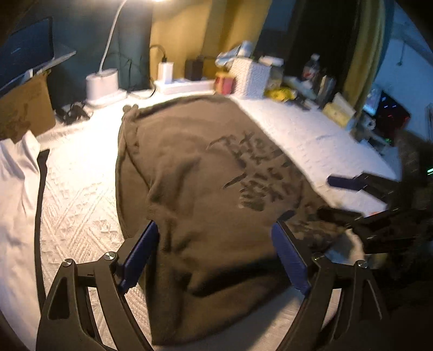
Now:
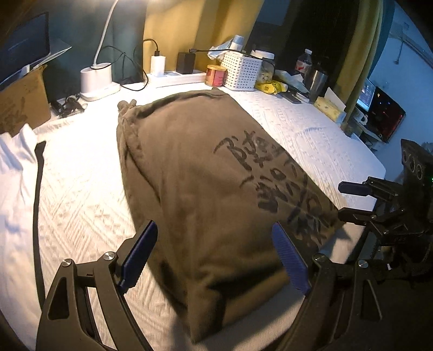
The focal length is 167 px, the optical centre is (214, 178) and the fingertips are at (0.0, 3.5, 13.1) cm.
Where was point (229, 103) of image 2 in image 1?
[230, 107]
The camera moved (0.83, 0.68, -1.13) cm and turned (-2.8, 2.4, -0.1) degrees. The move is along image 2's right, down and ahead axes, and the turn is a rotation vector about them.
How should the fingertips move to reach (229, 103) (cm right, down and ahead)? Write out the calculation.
In image 1: (230, 107)
Lens distortion: small
Corrected for the turn = (230, 107) rotated by (2.8, -2.4, 0.1) degrees = (223, 97)
Parallax in x = 223 - 229 = -6 px, too small to triangulate
Depth by eye ≈ 30.5 cm
Right of the camera ≈ 2.8 cm
Down from the camera ≈ -14.8 cm
Offset = (right, down, depth) - fingertips = (2.8, -14.8, 30.5) - (0.0, 3.5, 13.1) = (2.8, -18.3, 17.4) cm
Would the fingertips close on that exact spot? no
